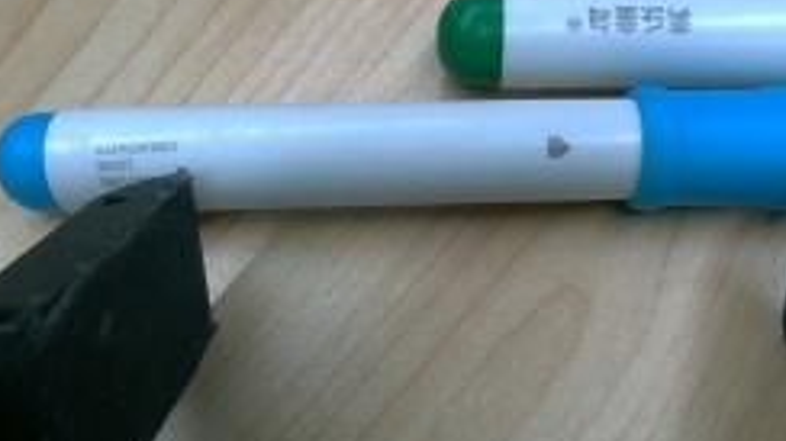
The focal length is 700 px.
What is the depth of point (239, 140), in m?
0.095
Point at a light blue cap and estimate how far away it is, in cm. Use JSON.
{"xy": [739, 143], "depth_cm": 9.4}
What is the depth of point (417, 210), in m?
0.106
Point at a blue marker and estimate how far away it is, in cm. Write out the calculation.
Position in the image: (658, 149)
Opposite edges: (481, 102), (481, 201)
Size in the image = 201 - 102 = 99 px
Physical size ≈ 1.4 cm
Distance from the camera = focal length × physical size / size in the image = 700 × 1.4 / 99 = 9.9 cm
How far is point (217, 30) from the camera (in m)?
0.120
